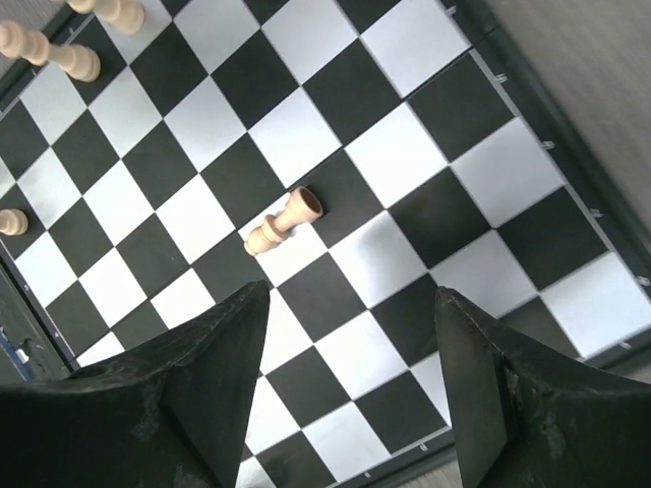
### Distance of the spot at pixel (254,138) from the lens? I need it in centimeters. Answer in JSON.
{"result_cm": 22.5}

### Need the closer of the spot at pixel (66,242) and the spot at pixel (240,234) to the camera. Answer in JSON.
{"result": "spot at pixel (240,234)"}

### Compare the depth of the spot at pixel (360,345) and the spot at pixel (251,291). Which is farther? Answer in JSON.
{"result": "spot at pixel (360,345)"}

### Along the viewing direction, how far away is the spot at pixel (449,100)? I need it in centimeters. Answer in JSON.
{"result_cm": 19.3}

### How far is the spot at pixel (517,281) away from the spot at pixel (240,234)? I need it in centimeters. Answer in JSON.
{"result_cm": 13.9}

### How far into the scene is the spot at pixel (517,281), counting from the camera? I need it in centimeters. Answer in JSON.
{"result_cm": 19.3}

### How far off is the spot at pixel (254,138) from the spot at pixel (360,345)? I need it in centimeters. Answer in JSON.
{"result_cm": 11.7}

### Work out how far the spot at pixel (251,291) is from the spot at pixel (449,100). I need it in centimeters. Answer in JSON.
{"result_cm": 12.4}

